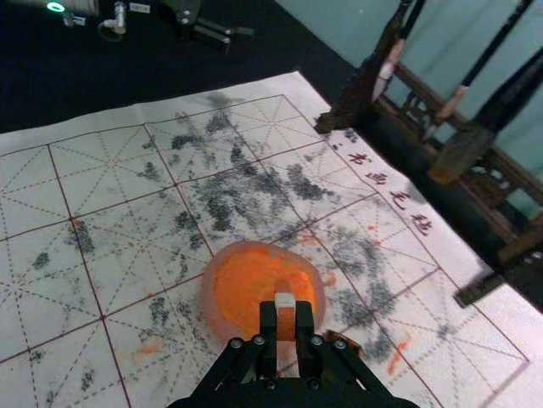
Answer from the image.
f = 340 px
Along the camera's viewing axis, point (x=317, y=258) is 0.312 meters out.
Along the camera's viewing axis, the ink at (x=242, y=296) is 0.264 meters out.
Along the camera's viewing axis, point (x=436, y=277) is 0.321 meters out.
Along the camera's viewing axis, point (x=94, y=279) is 0.268 meters out.
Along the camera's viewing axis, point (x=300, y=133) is 0.422 meters out.
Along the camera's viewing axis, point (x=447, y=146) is 0.297 meters out.
